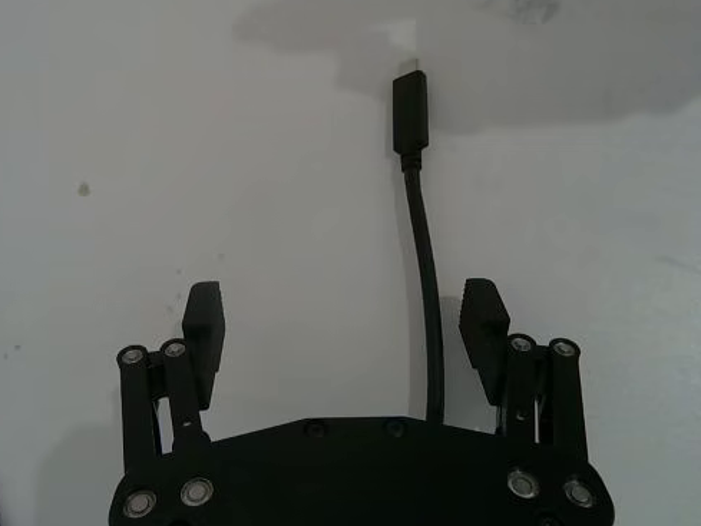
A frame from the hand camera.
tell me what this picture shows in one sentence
a black two-fingered gripper is open over a pale surface, with a black cable ending in a connector lying between and beyond its fingers.
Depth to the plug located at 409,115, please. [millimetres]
roughly 199 mm
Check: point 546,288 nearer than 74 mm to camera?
no
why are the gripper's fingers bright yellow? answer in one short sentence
the gripper's fingers aren't yellow, they're black.
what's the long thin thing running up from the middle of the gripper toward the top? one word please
cable
